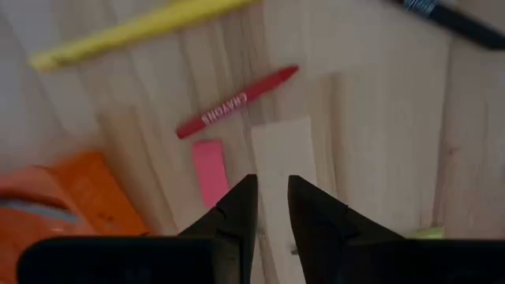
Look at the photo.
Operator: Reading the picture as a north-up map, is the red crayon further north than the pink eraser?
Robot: yes
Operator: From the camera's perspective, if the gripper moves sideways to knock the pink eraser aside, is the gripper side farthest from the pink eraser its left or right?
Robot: right
